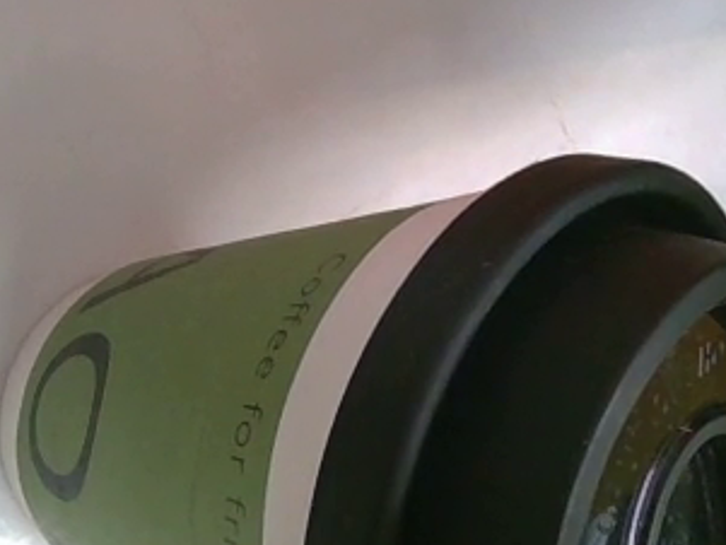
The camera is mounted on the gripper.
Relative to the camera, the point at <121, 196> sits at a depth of 191 millimeters.
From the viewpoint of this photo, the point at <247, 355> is 107 millimeters away.
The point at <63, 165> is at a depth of 183 millimeters.
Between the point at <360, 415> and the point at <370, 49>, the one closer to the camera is the point at <360, 415>.
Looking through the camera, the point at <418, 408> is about 85 millimeters away.
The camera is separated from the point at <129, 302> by 146 millimeters.
